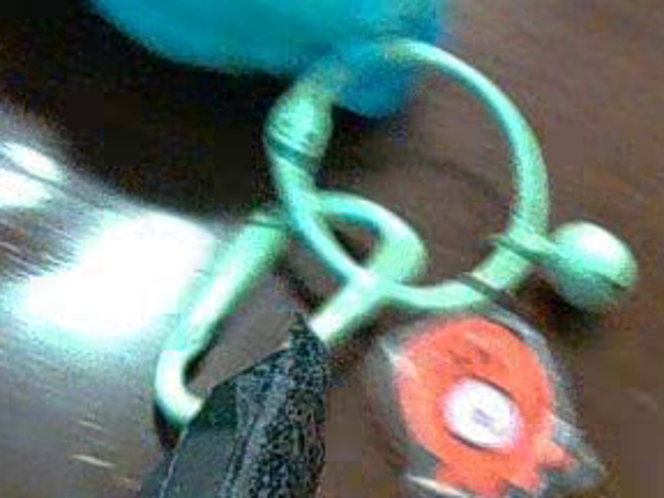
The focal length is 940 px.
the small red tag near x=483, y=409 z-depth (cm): 12.3
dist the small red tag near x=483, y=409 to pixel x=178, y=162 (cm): 5.4
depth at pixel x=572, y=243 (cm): 13.1
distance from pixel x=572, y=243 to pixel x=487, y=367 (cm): 2.2
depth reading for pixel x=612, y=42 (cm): 16.6
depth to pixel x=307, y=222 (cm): 12.4
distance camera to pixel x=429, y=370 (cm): 12.5
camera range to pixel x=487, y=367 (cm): 12.6
